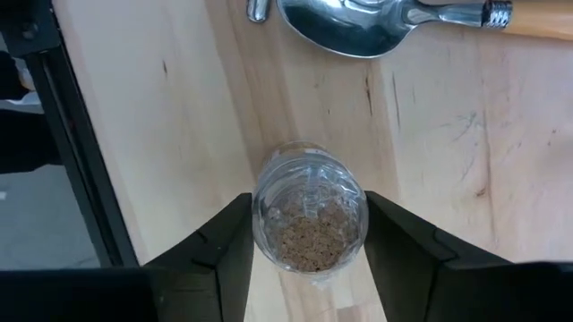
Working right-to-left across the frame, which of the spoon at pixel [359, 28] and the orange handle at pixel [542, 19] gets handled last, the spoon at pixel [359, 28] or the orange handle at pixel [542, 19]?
The spoon
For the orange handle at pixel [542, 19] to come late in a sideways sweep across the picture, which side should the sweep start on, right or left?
Left
